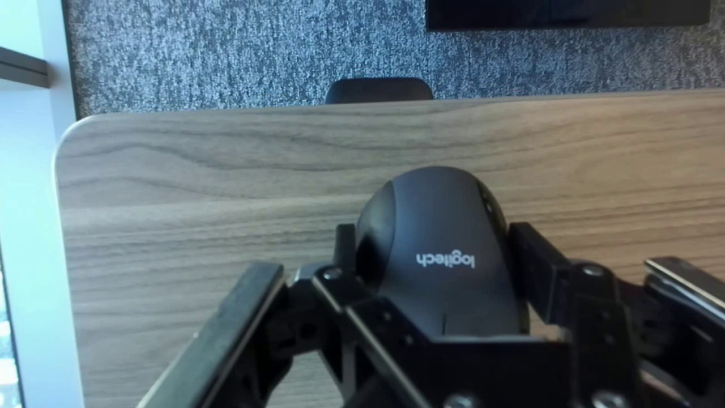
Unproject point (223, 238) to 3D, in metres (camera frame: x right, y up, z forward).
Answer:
(-0.080, -0.020, 0.240)

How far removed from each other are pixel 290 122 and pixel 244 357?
0.544 ft

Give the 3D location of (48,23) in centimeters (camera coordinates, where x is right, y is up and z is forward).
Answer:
(-66.6, 38.4, 88.6)

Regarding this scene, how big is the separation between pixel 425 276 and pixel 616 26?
98.6 cm

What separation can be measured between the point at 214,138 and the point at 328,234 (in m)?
0.08

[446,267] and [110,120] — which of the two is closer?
[446,267]

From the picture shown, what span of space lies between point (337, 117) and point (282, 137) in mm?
34

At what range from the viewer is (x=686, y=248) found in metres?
0.25

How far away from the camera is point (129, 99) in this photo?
92.8 cm

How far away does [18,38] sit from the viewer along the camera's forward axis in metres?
0.89

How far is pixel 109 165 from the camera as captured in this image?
234mm

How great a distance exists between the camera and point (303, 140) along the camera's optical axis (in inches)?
9.30

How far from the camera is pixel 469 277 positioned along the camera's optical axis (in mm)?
152

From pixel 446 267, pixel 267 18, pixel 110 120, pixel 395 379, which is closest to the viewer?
pixel 395 379

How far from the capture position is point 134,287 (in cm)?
24.1

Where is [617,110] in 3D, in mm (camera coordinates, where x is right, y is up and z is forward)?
(148, 54, 241)

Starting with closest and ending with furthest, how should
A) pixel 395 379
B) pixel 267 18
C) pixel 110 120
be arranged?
pixel 395 379, pixel 110 120, pixel 267 18

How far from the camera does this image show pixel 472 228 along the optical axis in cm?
15.8

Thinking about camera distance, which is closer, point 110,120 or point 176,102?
point 110,120

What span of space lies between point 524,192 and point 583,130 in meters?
0.05

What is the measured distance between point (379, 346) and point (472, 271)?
3.04 inches

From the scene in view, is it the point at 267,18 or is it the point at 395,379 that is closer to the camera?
the point at 395,379

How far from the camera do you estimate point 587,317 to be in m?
0.09
